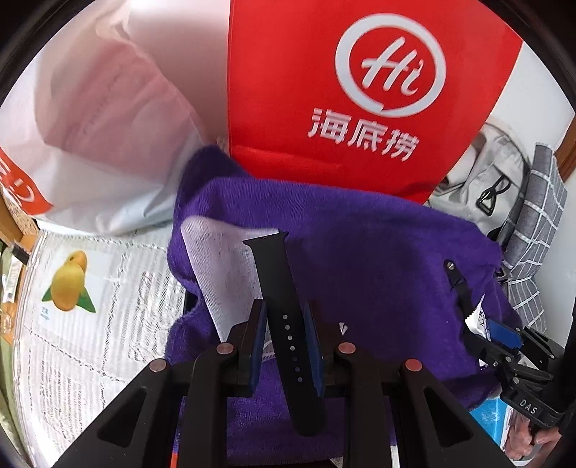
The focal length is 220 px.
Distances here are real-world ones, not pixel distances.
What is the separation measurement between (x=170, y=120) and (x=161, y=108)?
0.57 inches

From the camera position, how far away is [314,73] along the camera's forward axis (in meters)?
0.113

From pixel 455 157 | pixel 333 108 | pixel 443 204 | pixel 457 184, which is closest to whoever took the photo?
pixel 333 108

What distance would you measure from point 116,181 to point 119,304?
101 millimetres

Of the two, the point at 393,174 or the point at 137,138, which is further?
the point at 393,174

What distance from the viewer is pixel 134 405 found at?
0.047 m

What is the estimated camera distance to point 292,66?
0.110 metres

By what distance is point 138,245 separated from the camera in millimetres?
172

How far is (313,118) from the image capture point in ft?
0.481

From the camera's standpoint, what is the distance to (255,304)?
0.378 ft

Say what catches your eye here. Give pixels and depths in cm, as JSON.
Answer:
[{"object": "black strap", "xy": [284, 306], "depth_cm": 12.7}, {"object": "red bag", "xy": [324, 100], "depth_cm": 13.2}, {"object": "purple towel", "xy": [360, 259], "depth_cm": 19.8}]

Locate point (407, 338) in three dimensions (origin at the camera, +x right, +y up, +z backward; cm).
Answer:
(11.2, -8.0, -16.7)

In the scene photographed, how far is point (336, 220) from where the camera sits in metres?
0.201

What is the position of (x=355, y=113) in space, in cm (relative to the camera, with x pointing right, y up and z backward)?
(5.4, 10.3, -13.8)

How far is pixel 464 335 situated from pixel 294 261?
215mm

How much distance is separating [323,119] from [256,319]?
5.81 inches

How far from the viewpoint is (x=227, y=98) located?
0.136 metres

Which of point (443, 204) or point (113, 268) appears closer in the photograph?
point (113, 268)
